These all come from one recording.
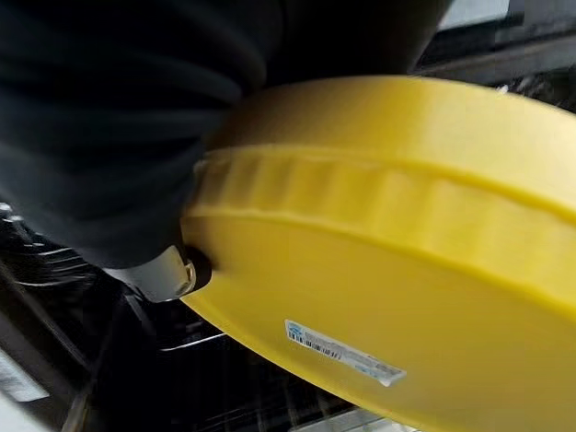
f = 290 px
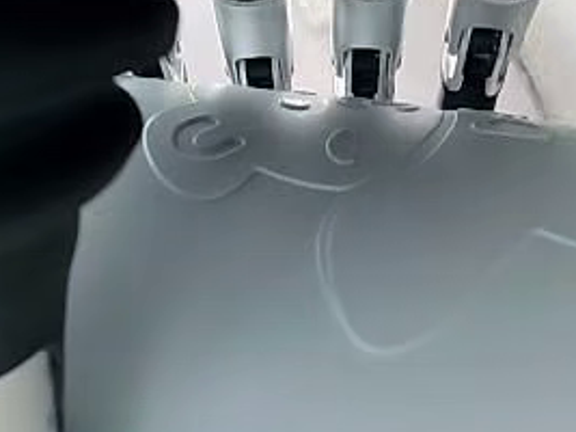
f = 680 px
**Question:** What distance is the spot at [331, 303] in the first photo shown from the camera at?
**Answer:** 12.6 centimetres

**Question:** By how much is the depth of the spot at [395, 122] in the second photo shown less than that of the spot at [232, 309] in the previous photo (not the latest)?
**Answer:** 4.4 centimetres

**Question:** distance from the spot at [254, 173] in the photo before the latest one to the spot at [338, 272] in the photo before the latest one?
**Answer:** 5.4 centimetres

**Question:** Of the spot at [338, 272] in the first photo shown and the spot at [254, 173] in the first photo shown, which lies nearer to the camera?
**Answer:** the spot at [254, 173] in the first photo shown

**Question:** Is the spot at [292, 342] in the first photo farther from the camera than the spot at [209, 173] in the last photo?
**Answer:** yes

